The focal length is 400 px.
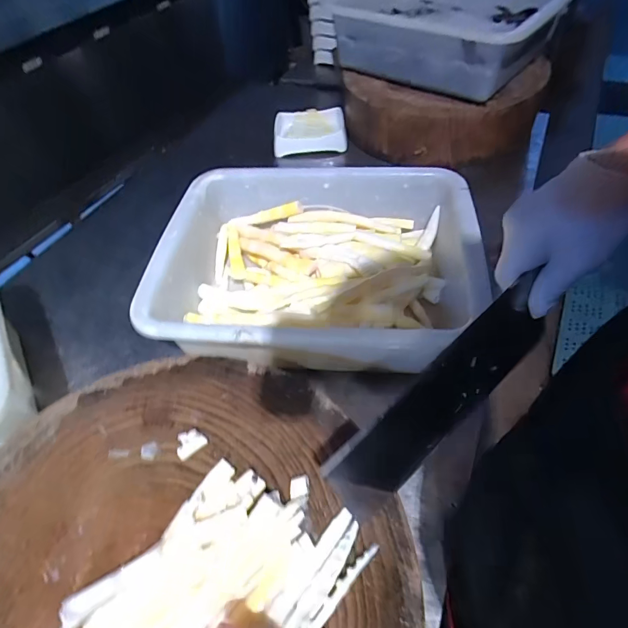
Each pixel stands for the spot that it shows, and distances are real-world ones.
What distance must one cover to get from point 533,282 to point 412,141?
0.522 metres

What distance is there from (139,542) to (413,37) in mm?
757

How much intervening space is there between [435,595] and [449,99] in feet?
2.396

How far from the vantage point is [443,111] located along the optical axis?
70.9 centimetres

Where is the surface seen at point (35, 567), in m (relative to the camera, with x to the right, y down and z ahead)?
(-0.222, 0.202, 0.322)

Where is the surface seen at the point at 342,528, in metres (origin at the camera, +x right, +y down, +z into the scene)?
(0.023, 0.168, 0.315)

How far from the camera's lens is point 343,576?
0.294 metres

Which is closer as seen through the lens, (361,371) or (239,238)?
(361,371)

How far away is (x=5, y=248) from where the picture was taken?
53.26 inches

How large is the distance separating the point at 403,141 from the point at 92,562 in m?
0.759

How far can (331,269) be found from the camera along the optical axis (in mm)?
586

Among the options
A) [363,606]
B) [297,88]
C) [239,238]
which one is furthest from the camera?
[297,88]

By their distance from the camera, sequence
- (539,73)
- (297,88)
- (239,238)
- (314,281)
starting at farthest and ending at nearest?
1. (297,88)
2. (539,73)
3. (239,238)
4. (314,281)

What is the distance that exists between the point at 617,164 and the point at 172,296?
0.476 m

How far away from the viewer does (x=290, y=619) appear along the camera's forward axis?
0.933 feet

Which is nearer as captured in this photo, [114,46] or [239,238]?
[239,238]

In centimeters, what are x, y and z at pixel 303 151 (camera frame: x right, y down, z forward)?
(-2.1, -33.6, 83.2)

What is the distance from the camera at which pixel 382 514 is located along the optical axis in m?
0.320

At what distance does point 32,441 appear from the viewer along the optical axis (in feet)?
1.280

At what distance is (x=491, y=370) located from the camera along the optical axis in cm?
34.2

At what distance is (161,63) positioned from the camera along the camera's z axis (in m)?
1.076

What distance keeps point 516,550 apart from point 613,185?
0.824 ft

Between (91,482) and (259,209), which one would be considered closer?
(91,482)
